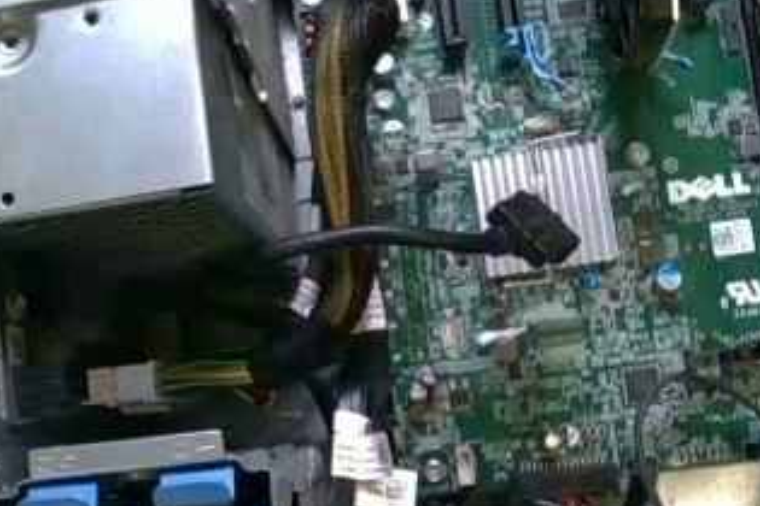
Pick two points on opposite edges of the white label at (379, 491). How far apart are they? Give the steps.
Actual size ≈ 1.8 cm
Edge pixels: (355, 491), (416, 491)
Size in pixels = 416 − 355 = 61 px
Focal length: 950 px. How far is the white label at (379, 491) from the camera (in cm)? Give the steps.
Depth = focal length × actual size ÷ size in pixels = 950 × 1.8 ÷ 61 = 28.0 cm
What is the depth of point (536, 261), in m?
0.27
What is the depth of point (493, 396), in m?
0.33
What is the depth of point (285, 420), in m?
0.31
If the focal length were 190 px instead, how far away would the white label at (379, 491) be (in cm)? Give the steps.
Depth = focal length × actual size ÷ size in pixels = 190 × 1.8 ÷ 61 = 5.6 cm
